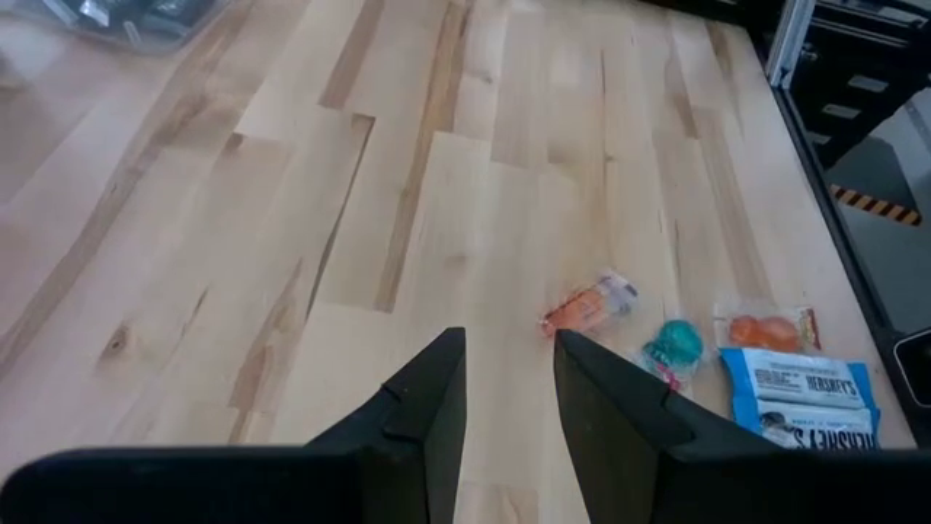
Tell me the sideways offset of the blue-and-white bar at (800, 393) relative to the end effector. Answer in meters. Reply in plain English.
0.18 meters right or so.
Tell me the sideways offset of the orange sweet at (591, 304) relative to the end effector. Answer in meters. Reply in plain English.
0.06 meters right or so.
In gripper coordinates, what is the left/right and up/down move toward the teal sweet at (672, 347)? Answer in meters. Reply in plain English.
It's 0.11 meters right and 0.08 meters down in the gripper's frame.
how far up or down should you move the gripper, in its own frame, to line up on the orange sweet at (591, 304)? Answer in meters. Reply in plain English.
It's 0.07 meters down.
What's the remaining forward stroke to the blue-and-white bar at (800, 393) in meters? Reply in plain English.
The blue-and-white bar at (800, 393): 0.13 meters.
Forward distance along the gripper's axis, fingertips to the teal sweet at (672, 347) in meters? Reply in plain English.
Around 0.15 meters to go.
